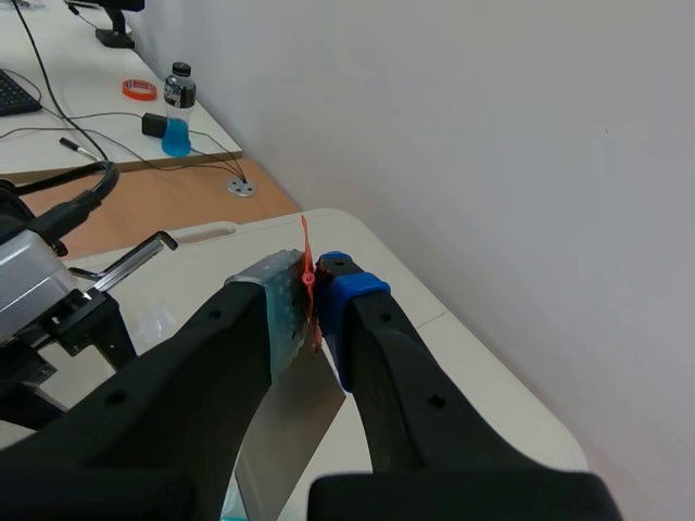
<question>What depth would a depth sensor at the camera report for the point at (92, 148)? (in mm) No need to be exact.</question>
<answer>980 mm.</answer>
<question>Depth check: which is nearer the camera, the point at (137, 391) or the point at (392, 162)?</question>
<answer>The point at (137, 391).</answer>
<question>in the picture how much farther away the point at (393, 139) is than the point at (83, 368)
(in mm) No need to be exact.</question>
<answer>398 mm.</answer>
